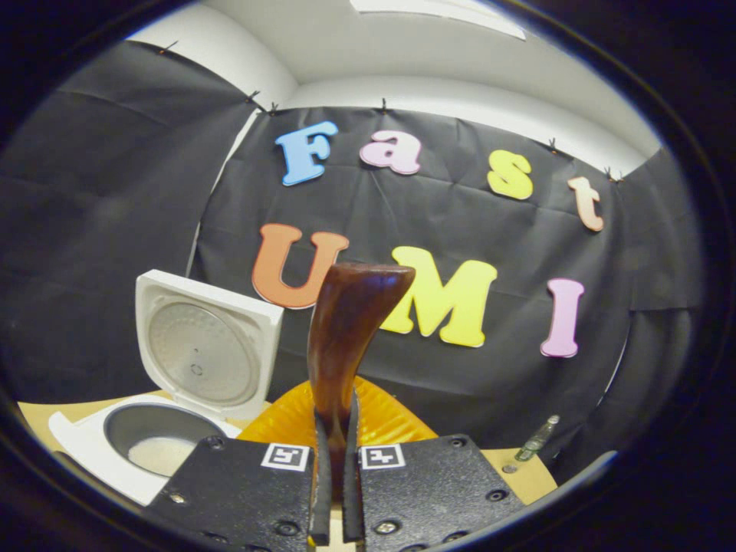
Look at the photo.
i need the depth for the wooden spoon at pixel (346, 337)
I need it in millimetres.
~82 millimetres
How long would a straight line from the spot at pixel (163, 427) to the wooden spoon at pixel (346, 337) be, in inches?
~15.6 inches
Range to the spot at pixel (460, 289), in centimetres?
~77.0 centimetres
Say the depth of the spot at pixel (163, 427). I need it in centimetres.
~20.2 centimetres
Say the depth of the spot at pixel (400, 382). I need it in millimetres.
~712 millimetres
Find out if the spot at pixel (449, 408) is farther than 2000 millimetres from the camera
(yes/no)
No
